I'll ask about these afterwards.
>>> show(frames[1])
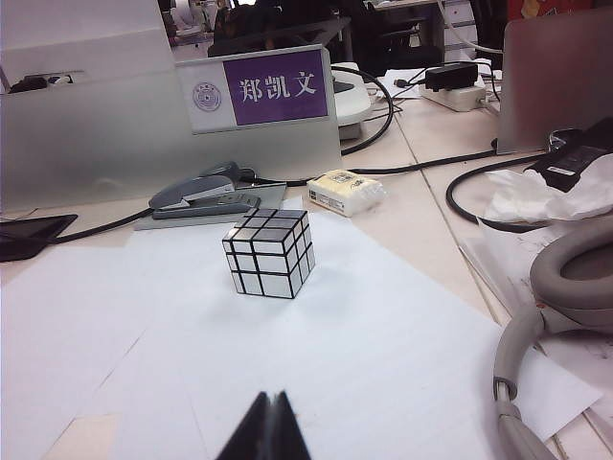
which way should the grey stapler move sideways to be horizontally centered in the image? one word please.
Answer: right
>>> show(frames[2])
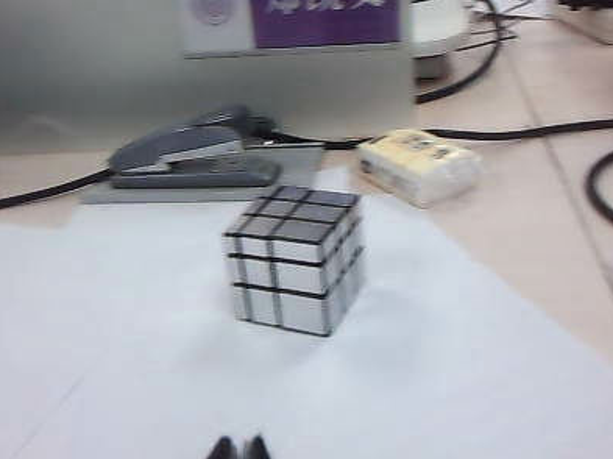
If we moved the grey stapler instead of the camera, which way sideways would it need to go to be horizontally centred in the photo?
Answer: right
